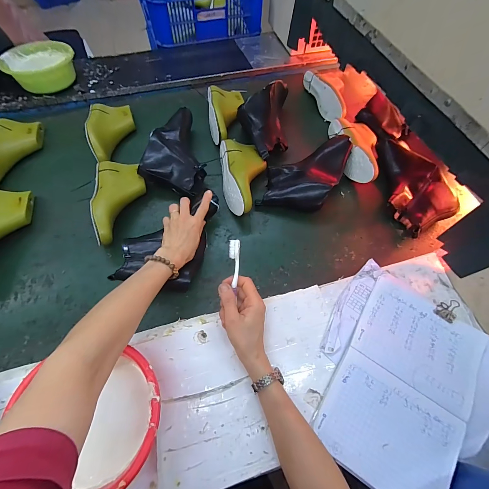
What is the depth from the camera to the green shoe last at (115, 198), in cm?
59.0
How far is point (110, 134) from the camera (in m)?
0.657
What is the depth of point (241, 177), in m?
0.598
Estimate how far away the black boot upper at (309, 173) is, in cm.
64.7
